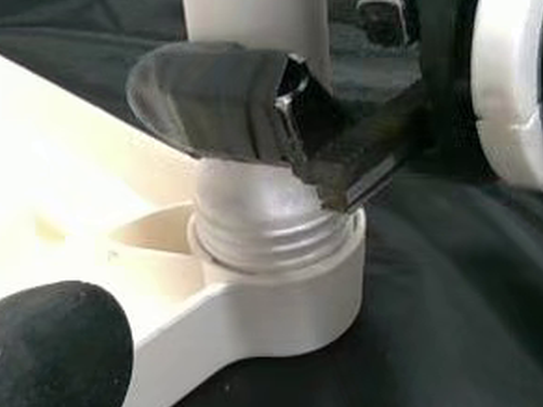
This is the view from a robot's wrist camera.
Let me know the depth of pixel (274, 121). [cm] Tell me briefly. In camera coordinates, pixel (274, 121) has a depth of 14.7 cm.
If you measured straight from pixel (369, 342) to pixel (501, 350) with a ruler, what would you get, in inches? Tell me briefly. Between pixel (369, 342) and pixel (501, 350), the distance is 1.5 in.
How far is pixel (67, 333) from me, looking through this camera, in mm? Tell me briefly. Relative to the camera, pixel (67, 333) sits at a depth of 82 mm.
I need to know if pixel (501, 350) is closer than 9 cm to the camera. nope
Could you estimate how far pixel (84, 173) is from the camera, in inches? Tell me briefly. From the lens, pixel (84, 173) is about 11.2 in away.
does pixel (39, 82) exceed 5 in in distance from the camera yep
